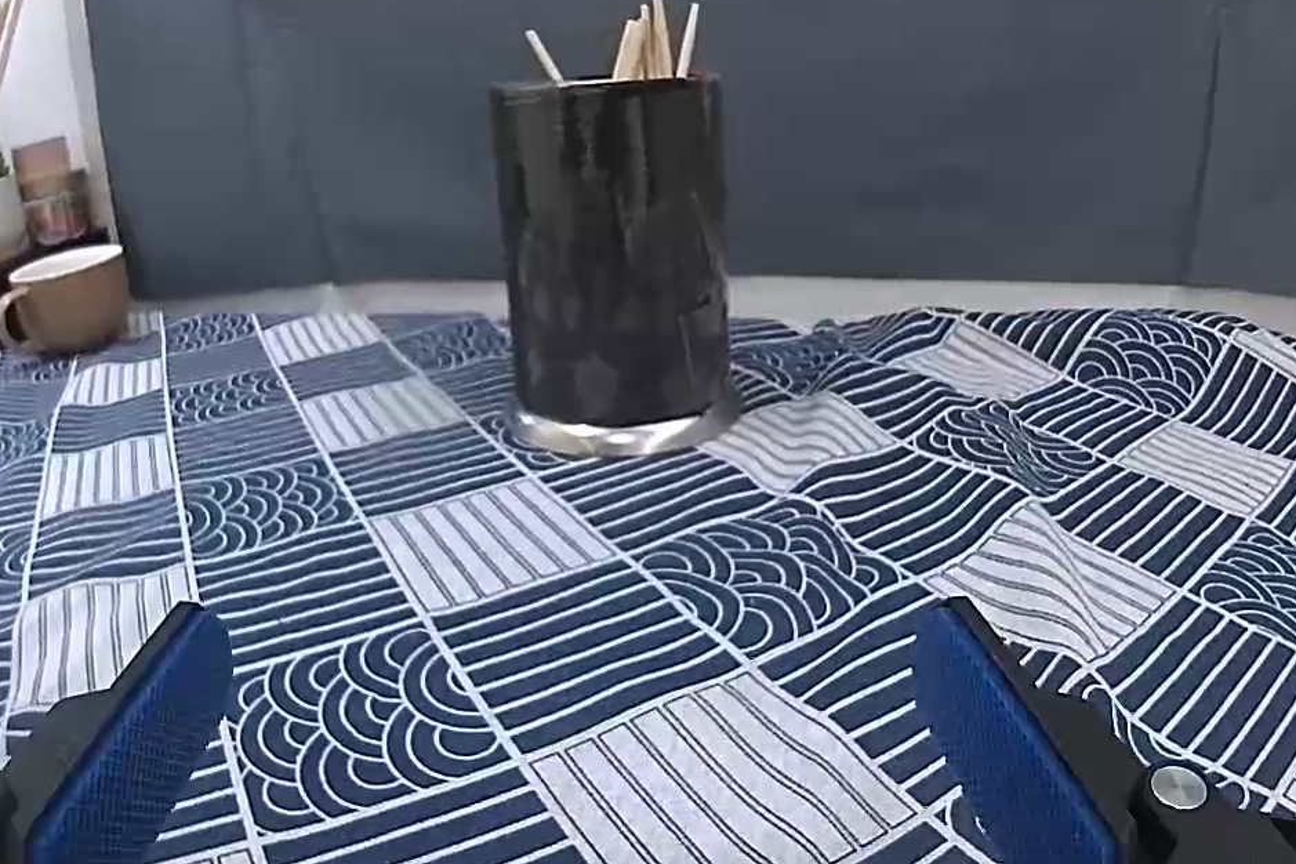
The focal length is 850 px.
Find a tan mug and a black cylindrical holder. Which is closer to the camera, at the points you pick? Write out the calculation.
Tan mug: pixel (68, 298), depth ≈ 56.6 cm
Black cylindrical holder: pixel (616, 246), depth ≈ 35.7 cm
Depths: 35.7 < 56.6
Closer to the camera: black cylindrical holder
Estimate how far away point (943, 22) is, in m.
0.508
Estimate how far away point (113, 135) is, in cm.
70.3
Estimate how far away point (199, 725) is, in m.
0.100
